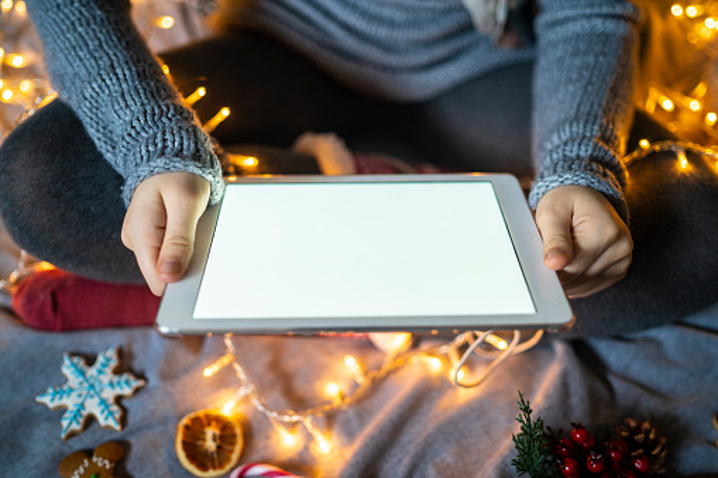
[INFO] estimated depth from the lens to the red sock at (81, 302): 22.0 inches
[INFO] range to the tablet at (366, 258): 15.0 inches
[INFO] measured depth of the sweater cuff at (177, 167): 15.8 inches
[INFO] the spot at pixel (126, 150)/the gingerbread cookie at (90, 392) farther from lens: The gingerbread cookie at (90, 392)
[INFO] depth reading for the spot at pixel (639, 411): 20.1 inches
